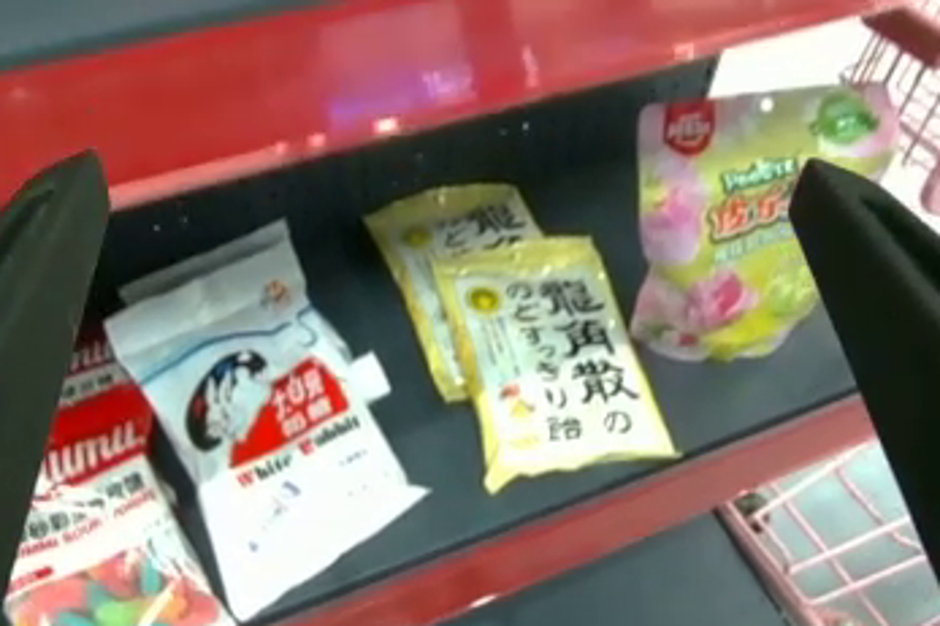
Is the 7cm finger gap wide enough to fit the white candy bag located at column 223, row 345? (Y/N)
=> N
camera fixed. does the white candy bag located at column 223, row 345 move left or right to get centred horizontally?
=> Right
